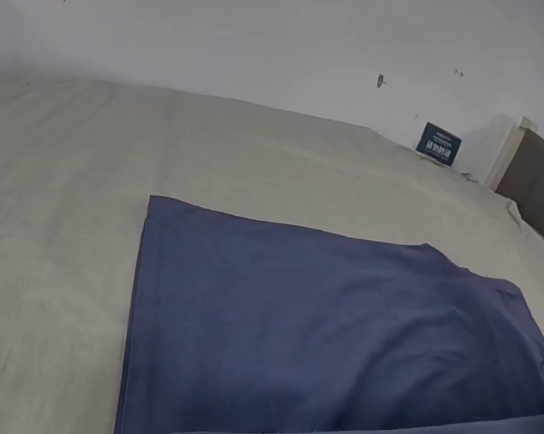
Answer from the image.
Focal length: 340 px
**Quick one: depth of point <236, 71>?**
98.8 centimeters

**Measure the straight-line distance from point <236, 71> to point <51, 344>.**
95.5 centimeters

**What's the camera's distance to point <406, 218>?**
59.9 centimeters

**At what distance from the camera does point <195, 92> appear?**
99.9 centimeters

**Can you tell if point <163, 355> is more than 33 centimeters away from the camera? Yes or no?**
no

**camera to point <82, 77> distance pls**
90.3 centimeters

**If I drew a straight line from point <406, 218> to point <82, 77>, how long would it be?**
95.2 centimeters

